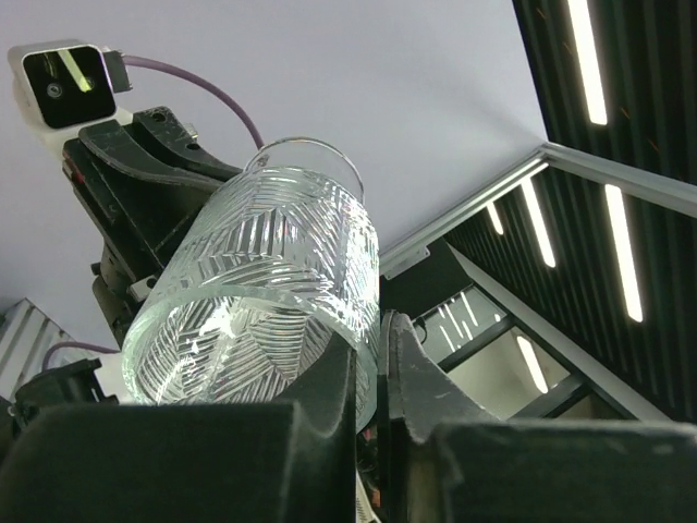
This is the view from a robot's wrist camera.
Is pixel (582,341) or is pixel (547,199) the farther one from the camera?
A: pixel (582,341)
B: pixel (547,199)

A: pixel (582,341)

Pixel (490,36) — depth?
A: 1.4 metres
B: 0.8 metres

B: 0.8 metres

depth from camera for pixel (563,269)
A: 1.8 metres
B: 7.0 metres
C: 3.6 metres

C: 3.6 metres

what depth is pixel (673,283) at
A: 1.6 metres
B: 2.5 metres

B: 2.5 metres

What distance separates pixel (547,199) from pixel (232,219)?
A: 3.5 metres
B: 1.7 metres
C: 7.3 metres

A: 3.5 metres

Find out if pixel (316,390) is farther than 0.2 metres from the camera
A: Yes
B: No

B: No

